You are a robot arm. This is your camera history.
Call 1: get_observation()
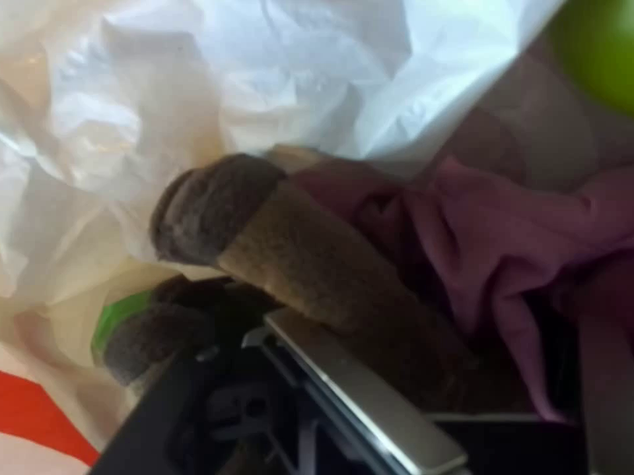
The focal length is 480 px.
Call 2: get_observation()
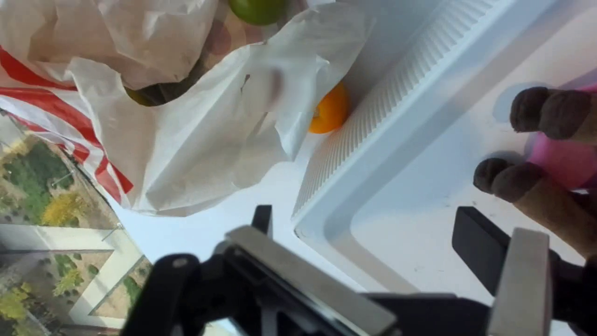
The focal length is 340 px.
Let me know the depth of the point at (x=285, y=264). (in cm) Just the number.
9.7
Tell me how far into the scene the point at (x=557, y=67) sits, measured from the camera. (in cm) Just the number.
23.5
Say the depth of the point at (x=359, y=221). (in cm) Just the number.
34.0
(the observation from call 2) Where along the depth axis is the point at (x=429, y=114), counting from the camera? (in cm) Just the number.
26.7
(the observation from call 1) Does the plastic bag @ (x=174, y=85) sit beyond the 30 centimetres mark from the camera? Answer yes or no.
no
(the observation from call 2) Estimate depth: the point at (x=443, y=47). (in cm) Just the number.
25.7
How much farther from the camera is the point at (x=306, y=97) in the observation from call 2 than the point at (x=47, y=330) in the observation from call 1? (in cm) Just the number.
8.8
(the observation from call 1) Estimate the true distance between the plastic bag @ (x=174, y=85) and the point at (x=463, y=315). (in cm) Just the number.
11.0
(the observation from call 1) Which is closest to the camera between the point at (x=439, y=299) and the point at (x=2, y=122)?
point at (x=439, y=299)
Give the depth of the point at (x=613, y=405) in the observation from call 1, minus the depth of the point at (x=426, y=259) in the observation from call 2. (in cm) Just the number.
-25.7
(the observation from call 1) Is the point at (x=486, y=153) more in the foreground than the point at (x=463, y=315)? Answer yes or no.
no
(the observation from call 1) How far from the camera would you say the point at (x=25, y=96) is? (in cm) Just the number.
16.8
